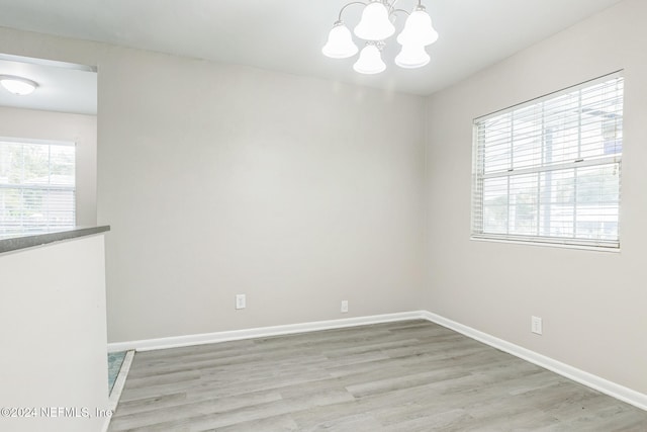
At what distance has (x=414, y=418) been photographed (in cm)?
200

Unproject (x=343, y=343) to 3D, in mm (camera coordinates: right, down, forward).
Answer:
(180, 1165, 3188)

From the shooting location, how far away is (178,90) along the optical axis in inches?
123

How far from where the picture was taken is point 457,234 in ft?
11.9

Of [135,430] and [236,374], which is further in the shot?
[236,374]

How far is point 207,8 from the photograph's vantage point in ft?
7.86

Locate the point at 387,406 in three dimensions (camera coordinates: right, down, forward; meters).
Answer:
(0.39, 1.16, 2.12)

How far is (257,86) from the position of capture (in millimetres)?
3359

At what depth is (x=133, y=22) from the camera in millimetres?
2578

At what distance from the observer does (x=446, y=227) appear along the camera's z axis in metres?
3.79

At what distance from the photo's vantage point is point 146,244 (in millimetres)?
3039

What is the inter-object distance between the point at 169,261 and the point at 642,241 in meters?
3.49

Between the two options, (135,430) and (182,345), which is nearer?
(135,430)

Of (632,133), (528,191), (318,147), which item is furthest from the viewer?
(318,147)

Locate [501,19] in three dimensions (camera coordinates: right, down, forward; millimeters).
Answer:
(1278, -1405, 2496)

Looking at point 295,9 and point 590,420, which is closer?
point 590,420

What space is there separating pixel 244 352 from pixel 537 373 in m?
2.28

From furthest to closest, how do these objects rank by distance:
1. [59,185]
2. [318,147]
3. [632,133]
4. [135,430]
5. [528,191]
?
[59,185] → [318,147] → [528,191] → [632,133] → [135,430]

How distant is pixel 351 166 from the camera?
3730 mm

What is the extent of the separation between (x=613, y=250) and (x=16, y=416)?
305 cm

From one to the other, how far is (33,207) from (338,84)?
457 centimetres

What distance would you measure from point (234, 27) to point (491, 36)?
200cm

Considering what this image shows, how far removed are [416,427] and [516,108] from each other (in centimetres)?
266
